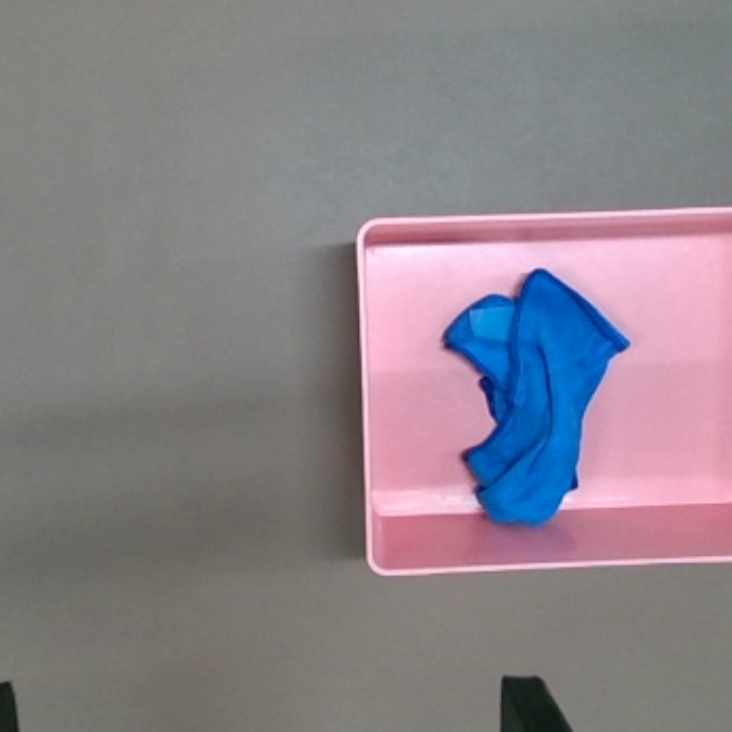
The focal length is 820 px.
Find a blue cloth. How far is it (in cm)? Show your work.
Pixel: (542, 350)
Opposite edges: (478, 498), (558, 279)
Size in pixels = sqrt((558 - 478)^2 + (498 - 279)^2) = 233 px
Real size: about 17.5 cm
Depth = focal length * real size / size in pixels = 820 * 17.5 / 233 = 61.6 cm
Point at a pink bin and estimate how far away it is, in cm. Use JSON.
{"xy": [711, 419], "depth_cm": 64.3}
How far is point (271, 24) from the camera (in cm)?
59.9
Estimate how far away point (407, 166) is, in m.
0.615
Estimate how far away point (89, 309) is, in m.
0.633
